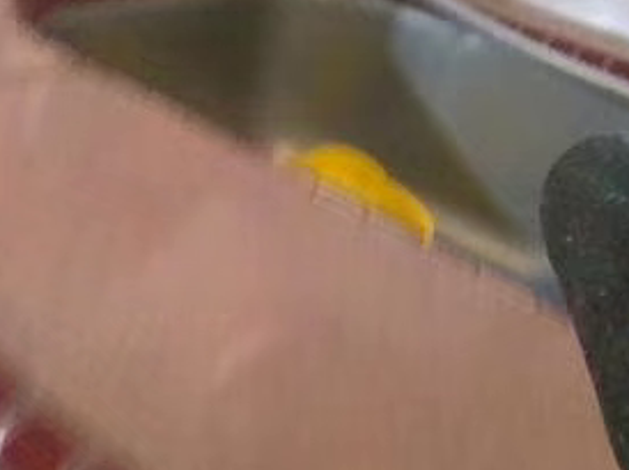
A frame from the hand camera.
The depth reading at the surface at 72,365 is 20.6cm.
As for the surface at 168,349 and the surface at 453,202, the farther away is the surface at 453,202.
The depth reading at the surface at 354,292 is 26.4cm.
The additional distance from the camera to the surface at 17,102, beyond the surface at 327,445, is 10.7cm.
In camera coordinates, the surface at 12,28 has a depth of 37.5cm.
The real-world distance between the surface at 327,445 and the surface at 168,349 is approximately 4.3cm.
